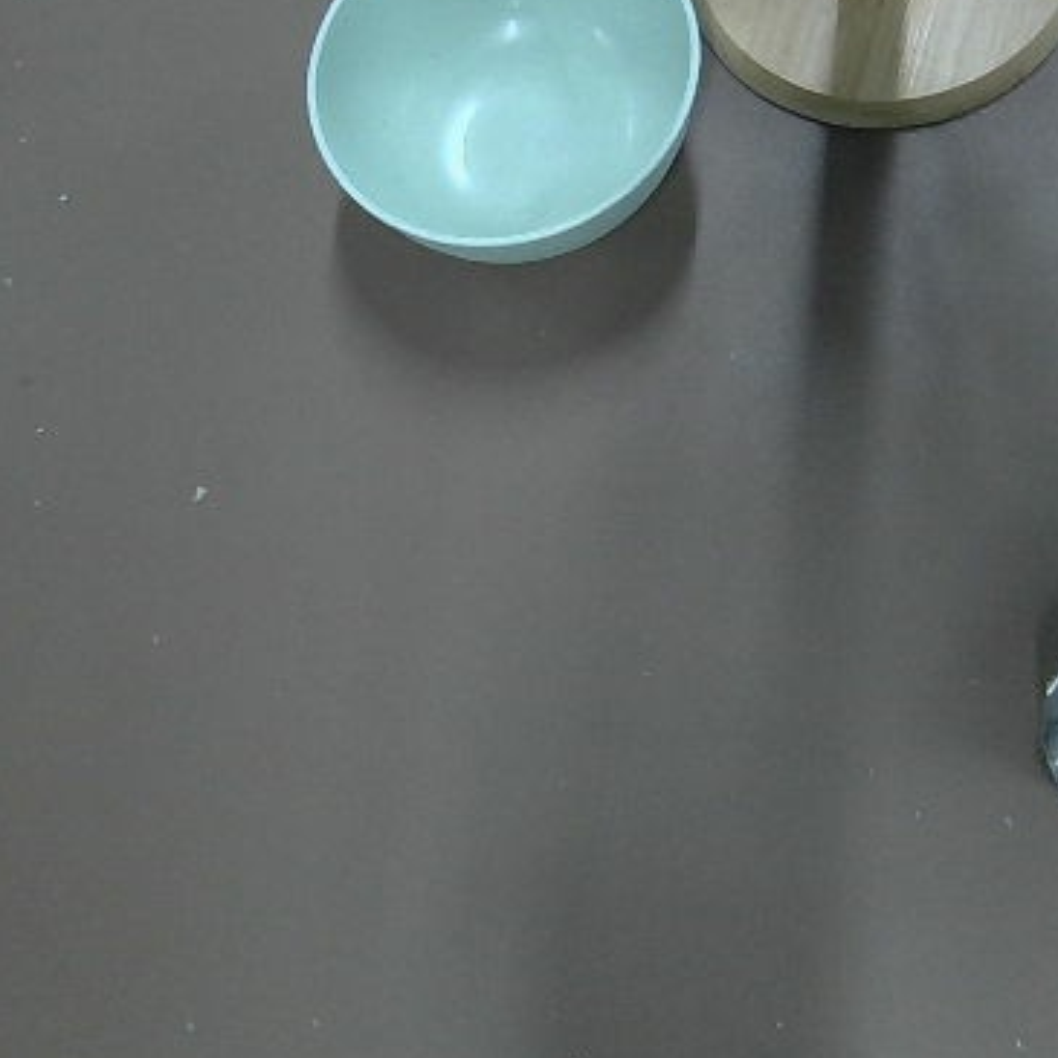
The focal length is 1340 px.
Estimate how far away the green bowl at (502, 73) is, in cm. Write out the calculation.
Real size ≈ 13.1 cm
Opposite edges: (327, 16), (681, 134)
Apparent size = √((681 - 327)² + (134 - 16)²) = 373 px
Distance from the camera = focal length × real size / apparent size = 1340 × 13.1 / 373 = 47.1 cm
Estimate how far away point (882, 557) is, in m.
0.445
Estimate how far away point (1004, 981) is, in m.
0.403
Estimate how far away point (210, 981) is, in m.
0.430
